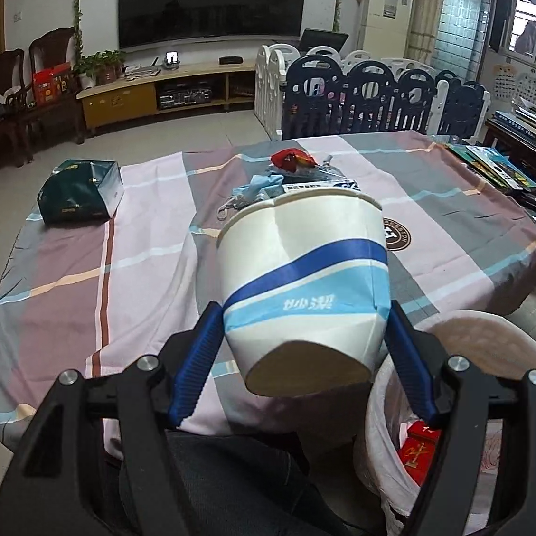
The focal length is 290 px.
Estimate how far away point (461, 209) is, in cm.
52.2
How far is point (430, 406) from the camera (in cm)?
6.1
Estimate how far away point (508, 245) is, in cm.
44.5
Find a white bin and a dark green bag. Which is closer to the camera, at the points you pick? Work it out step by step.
White bin: at (302, 258), depth ≈ 11.3 cm
Dark green bag: at (82, 189), depth ≈ 37.8 cm
Comparison: 11.3 < 37.8
Closer: white bin
